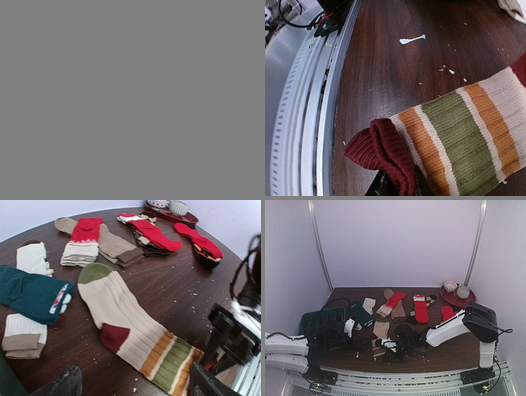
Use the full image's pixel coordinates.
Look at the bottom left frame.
you need to point at the red sock near (83, 238) - up or down in your camera picture?
a: down
b: up
b
you need to point at the brown sock near (112, 247) - up or down in your camera picture?
a: down
b: up
b
you need to point at the teal sock near (28, 292) - up or down in your camera picture?
a: down
b: up
b
you need to point at the argyle sock near (141, 239) - up or down in your camera picture?
a: down
b: up
b
